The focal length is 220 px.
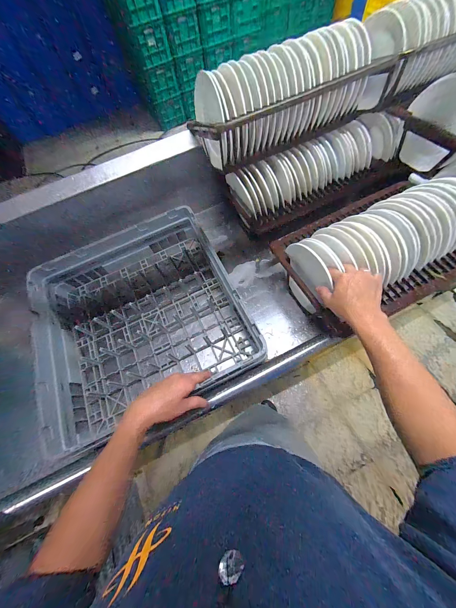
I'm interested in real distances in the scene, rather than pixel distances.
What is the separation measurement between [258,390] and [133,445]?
3.784ft

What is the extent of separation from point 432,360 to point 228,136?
177.8cm

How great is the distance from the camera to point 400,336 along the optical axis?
1541 mm

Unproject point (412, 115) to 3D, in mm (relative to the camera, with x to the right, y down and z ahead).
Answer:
(535, -546, 629)

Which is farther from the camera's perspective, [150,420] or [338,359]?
[338,359]

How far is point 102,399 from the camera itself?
1.854 ft

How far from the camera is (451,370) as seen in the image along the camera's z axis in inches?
54.99

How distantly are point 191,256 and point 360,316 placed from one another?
1.746 feet

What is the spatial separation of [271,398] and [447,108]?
1.44m

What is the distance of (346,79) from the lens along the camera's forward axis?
0.55 metres

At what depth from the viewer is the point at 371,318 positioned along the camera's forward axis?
38.9 centimetres

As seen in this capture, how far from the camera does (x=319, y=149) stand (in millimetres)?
655

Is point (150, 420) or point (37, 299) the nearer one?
point (150, 420)

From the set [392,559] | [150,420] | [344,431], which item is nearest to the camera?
[392,559]

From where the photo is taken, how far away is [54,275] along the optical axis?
2.057 feet

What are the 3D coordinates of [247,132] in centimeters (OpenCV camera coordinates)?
(4.9, -44.2, 56.0)

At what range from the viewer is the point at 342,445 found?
1.27 m

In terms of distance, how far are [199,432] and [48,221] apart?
116.4 centimetres

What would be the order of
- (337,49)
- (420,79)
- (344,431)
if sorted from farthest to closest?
(344,431) → (420,79) → (337,49)

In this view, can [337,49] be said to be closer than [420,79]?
Yes

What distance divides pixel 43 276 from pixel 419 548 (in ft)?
2.96

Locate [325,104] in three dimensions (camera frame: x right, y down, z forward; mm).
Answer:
(261, -536, 582)

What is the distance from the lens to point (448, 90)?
0.55 metres
